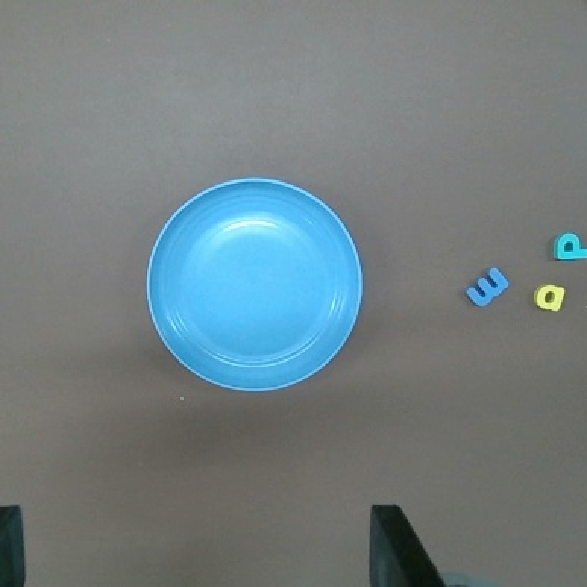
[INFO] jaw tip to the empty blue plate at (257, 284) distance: 40 cm
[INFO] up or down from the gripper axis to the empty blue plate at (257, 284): up
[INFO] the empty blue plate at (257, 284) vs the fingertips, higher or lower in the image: higher
